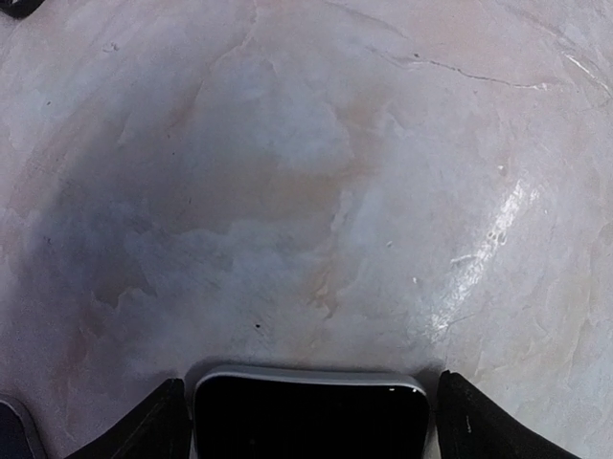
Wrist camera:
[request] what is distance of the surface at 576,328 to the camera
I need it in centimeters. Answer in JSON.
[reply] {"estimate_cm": 10}
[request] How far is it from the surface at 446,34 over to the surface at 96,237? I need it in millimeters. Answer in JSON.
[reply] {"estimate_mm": 144}
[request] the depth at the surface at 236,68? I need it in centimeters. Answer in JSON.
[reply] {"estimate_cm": 10}
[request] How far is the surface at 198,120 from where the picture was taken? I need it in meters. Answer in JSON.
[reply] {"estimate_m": 0.10}
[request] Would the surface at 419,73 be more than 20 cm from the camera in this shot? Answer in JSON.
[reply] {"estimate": false}
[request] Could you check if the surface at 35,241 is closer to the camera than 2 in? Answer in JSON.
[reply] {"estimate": false}
